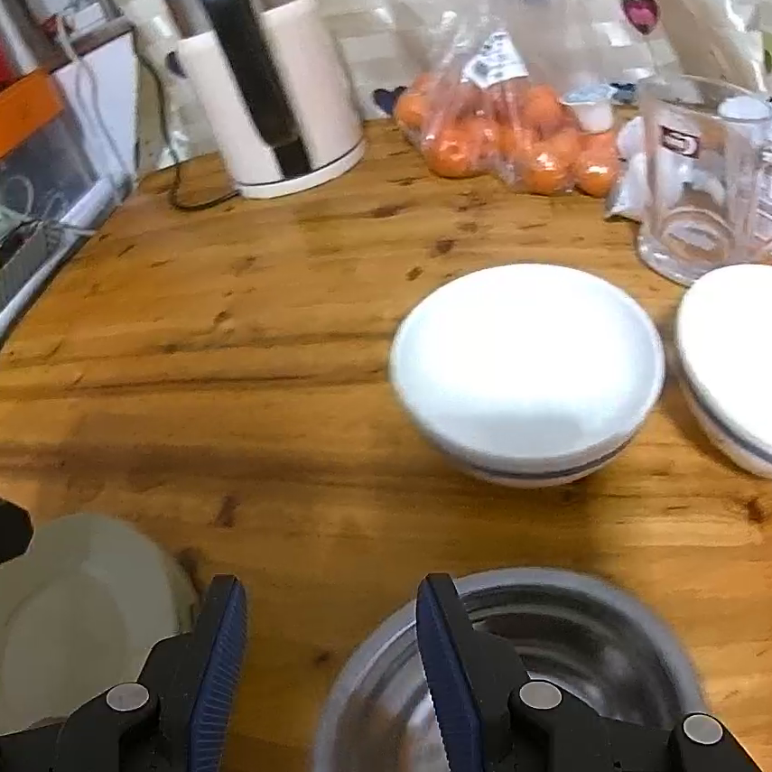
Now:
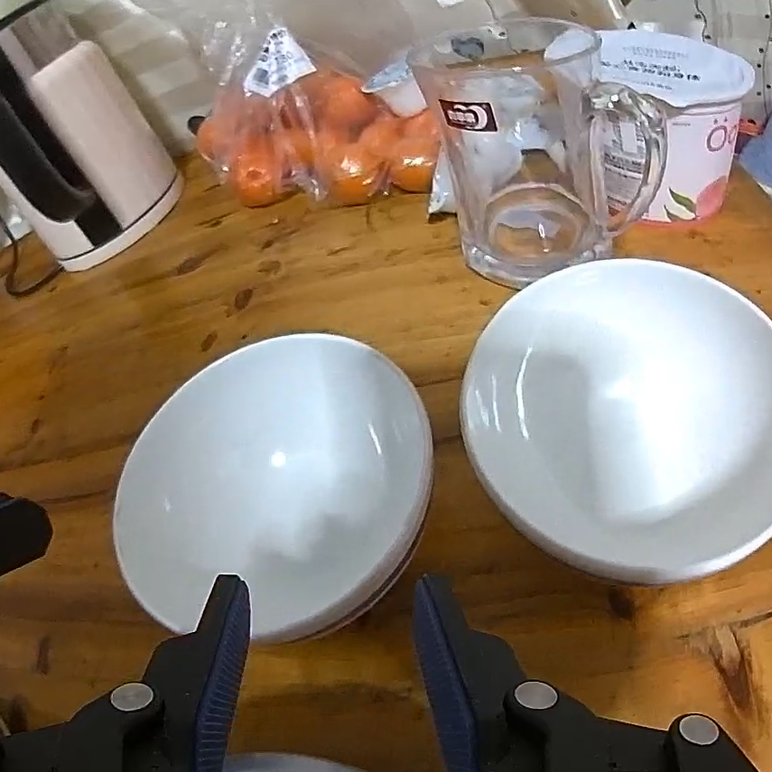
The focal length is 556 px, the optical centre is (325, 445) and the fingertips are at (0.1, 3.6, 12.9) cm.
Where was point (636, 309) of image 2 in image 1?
out of view
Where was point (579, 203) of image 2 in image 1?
[731, 231]
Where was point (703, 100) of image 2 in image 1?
out of view
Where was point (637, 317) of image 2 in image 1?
out of view
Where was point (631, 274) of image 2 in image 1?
out of view
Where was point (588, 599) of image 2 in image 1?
[732, 505]
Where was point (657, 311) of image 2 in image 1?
out of view
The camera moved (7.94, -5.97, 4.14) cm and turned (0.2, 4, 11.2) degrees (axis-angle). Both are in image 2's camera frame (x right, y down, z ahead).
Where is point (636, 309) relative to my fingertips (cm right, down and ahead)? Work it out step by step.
Match in image 1: out of view, so can't triangulate
Depth ≈ 16.3 cm
Right of the camera ≈ 10.5 cm
Down from the camera ≈ -4.6 cm
Offset = (right, down, depth) - fingertips = (10.5, -4.6, 16.3) - (0.1, 3.6, 12.9) = (10.4, -8.2, 3.4) cm
Between the fingers? no
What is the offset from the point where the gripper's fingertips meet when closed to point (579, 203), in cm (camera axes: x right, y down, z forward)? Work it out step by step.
Match in image 1: (731, 231)
Lens distortion: too large to triangulate
Depth ≈ 21.1 cm
Right of the camera ≈ 11.2 cm
Down from the camera ≈ -10.7 cm
Offset = (right, down, depth) - fingertips = (11.2, -10.7, 21.1) - (0.1, 3.6, 12.9) = (11.1, -14.3, 8.2) cm
Between the fingers? no
